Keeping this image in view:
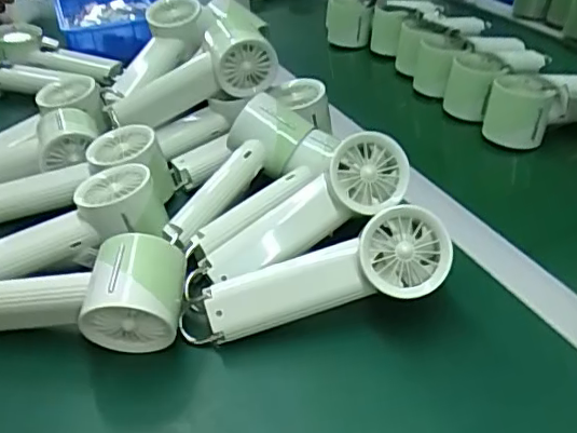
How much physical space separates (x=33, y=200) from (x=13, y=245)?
63mm

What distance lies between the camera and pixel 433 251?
1.360 ft

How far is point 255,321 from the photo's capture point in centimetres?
42.5

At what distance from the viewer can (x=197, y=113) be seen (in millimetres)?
656

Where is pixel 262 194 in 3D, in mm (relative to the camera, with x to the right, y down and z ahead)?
(-21, -18, 509)

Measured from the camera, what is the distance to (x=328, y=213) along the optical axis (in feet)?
1.537

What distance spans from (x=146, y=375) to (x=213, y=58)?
1.055 feet

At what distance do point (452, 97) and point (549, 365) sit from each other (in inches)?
15.37

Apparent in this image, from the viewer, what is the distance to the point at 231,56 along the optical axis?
23.45 inches

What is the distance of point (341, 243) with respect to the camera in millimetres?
436

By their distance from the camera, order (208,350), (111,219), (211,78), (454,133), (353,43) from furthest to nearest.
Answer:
(353,43), (454,133), (211,78), (111,219), (208,350)

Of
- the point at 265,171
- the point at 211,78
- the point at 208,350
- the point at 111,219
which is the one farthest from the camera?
the point at 211,78

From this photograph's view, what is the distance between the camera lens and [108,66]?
83.0 cm

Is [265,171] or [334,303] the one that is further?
[265,171]

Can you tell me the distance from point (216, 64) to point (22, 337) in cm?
30.8

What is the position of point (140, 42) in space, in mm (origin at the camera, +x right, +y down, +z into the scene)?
(-202, -238, 839)

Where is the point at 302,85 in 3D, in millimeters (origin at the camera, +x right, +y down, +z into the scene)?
(15, -137, 636)

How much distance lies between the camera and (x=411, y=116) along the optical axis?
0.786 m

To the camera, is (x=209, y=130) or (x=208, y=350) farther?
(x=209, y=130)

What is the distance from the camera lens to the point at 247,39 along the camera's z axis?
0.595 m

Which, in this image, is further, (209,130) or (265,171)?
(209,130)

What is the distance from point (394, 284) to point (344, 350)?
0.058m

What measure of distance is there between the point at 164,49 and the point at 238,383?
442mm
